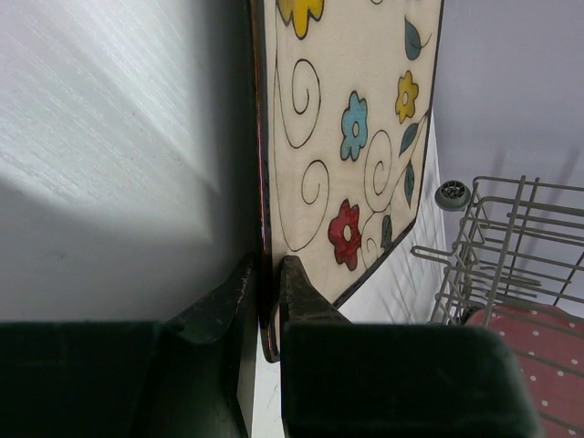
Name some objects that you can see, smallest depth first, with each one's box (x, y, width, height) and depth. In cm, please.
red polka dot tray: [466, 305, 118, 132], 47.2 cm
metal wire dish rack: [412, 176, 172, 261], 52.6 cm

